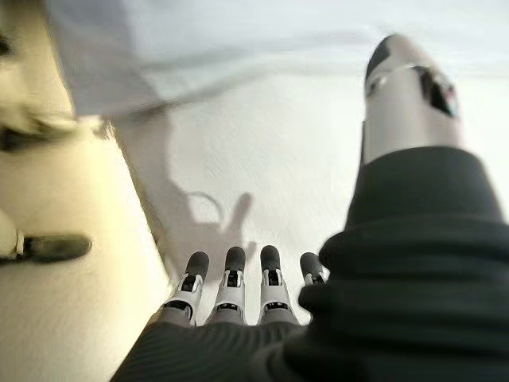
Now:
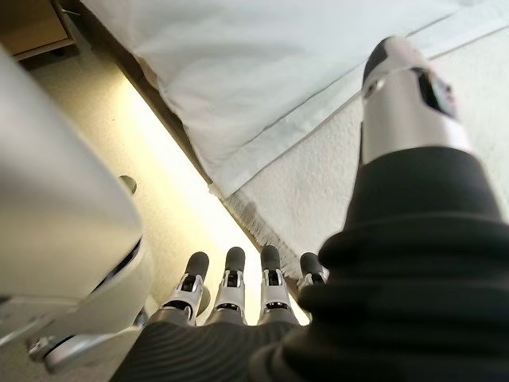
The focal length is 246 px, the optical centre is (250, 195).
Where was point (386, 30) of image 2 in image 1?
[284, 29]
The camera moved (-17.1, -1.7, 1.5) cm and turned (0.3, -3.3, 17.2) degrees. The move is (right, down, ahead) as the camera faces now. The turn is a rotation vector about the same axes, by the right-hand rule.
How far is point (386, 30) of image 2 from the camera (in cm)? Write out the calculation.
Same point in image 1: (284, 29)
Lens distortion: small
With the camera's turn undone = (284, 29) rotated by (-0.3, 3.3, -17.2) degrees = (248, 26)
Shift in x = 248 - 386 = -138 px
Pixels from centre = 248 - 250 = -2 px
Depth = (focal length · move right - pixels from centre · move ahead) / shift = (246 · (-17.1) - (-2) · 1.5) / (-138) = (-4206.6 - (-3)) / (-138) = -4203.6 / (-138) = 30.5 cm
